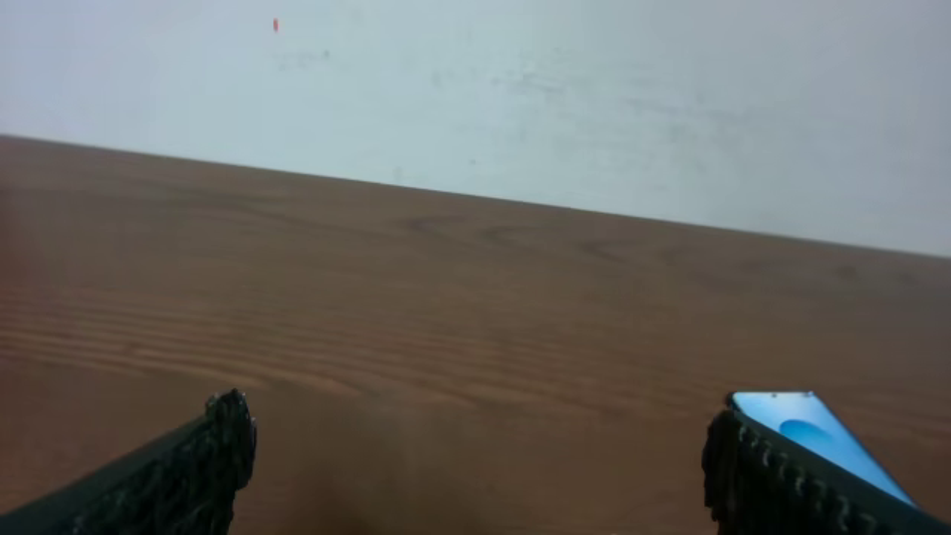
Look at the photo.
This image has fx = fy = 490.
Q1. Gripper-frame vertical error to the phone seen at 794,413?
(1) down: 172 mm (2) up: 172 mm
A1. (1)

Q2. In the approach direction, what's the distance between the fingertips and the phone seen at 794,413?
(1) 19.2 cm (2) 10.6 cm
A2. (1)

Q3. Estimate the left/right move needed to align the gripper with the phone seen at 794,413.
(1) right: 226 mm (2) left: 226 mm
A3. (1)

